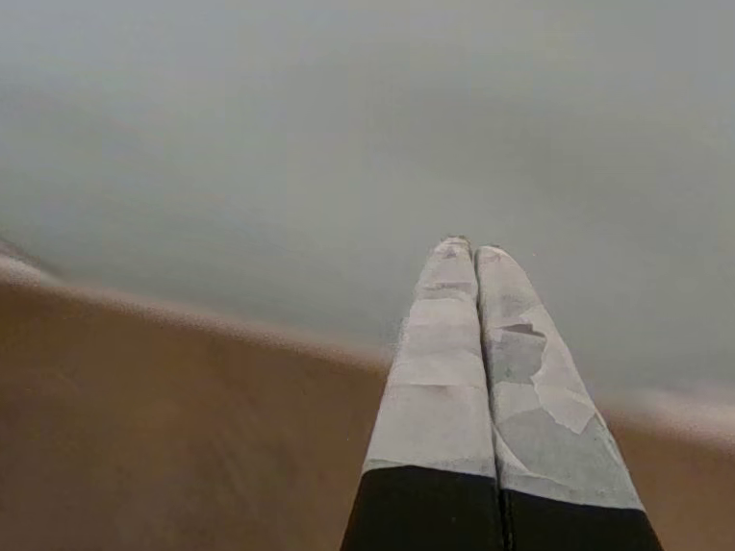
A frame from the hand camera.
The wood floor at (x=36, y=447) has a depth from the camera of 0.930 metres.
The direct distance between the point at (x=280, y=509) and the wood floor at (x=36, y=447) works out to 0.370 metres.
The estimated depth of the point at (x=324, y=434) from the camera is 0.945 metres.
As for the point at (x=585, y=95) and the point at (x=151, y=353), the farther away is the point at (x=151, y=353).
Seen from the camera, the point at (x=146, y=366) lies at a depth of 0.971 metres.
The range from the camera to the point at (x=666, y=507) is 0.935 metres.
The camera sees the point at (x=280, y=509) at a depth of 0.909 metres.
